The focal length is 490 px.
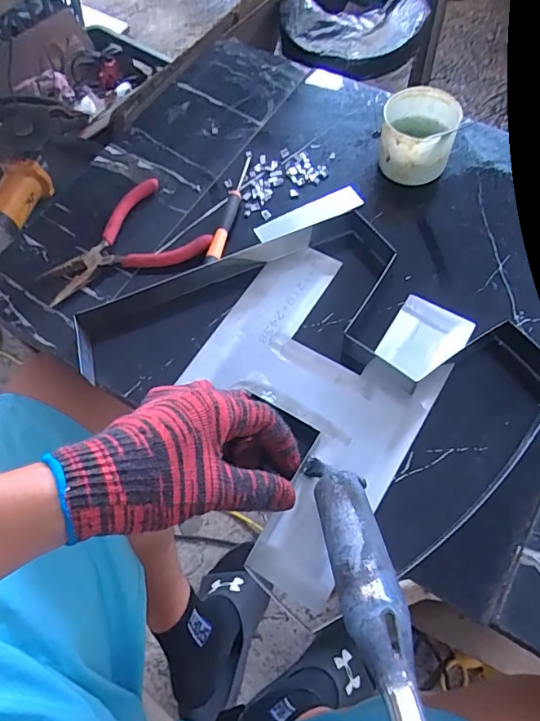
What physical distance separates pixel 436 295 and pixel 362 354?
0.09m

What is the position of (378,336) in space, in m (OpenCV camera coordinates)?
(0.088, -0.020, 0.400)

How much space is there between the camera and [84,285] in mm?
437

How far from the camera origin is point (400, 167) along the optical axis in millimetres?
449

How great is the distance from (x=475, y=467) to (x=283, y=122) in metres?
0.39

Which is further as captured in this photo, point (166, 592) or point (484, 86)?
point (484, 86)

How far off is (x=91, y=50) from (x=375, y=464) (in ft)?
4.50

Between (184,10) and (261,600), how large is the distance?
73.56 inches

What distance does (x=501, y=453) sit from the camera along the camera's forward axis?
1.145 feet

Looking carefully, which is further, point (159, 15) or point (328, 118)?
point (159, 15)

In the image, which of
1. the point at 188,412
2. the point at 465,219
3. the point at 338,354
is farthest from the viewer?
the point at 465,219

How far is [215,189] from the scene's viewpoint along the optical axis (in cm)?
48.1

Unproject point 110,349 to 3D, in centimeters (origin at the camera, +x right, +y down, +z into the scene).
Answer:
(-13.9, -0.9, 43.2)

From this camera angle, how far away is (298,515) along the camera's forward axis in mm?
346

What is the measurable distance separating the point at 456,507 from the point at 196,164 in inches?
15.57

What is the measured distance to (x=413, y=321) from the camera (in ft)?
1.32

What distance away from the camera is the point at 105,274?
1.456 ft

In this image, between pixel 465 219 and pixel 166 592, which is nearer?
pixel 465 219

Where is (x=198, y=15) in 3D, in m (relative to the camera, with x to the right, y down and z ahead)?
(-0.245, -1.181, 1.732)

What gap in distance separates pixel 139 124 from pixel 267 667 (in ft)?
2.66

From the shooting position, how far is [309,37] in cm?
106.3

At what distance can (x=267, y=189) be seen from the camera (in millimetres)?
479

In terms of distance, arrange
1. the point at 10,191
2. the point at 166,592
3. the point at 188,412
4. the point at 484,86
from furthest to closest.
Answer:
1. the point at 484,86
2. the point at 10,191
3. the point at 166,592
4. the point at 188,412
